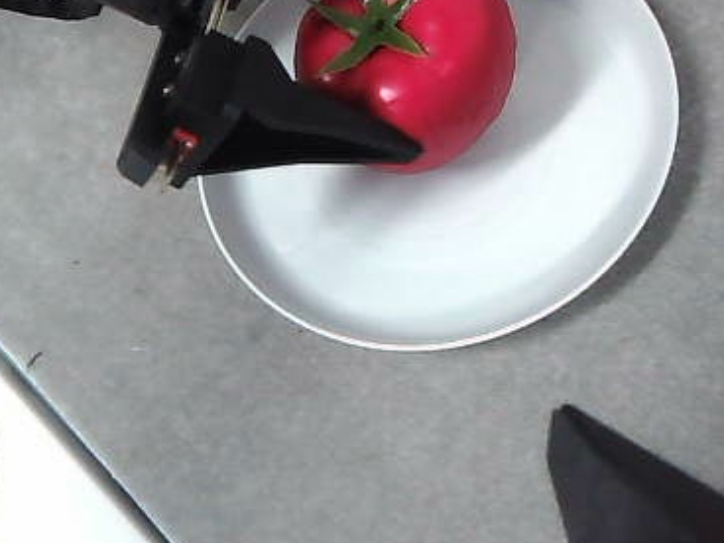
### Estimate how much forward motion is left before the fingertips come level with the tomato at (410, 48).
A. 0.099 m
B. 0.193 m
B.

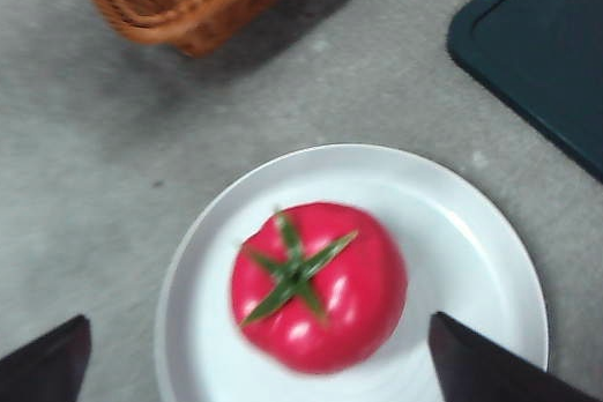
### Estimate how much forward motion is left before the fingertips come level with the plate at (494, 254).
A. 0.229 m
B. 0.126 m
B.

